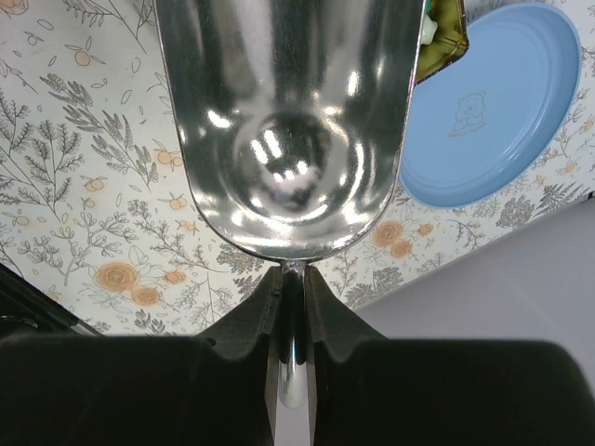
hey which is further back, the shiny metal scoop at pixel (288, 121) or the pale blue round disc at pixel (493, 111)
The pale blue round disc.

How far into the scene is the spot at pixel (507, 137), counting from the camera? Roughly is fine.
0.39 m.

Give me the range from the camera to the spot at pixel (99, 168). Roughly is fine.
0.29 m.

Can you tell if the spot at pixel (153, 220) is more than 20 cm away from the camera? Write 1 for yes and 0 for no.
1

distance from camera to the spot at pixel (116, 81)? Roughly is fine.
0.26 m.

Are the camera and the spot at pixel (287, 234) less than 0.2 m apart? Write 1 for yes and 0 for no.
1

